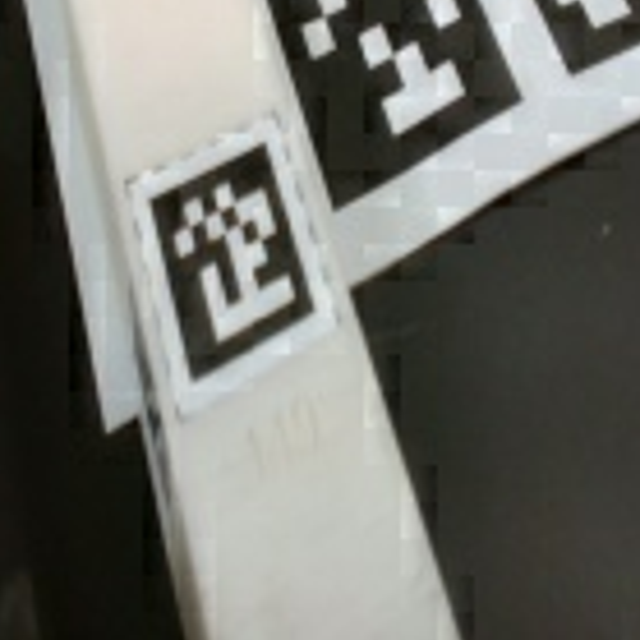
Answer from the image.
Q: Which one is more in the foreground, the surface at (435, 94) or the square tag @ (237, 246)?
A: The square tag @ (237, 246).
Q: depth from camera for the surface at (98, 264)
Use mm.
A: 141 mm.
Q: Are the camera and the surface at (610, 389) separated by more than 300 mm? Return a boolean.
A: False
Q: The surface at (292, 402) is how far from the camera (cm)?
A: 10.4 cm.
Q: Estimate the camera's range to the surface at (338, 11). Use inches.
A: 6.7 in.
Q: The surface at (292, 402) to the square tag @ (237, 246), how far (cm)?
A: 1.7 cm.
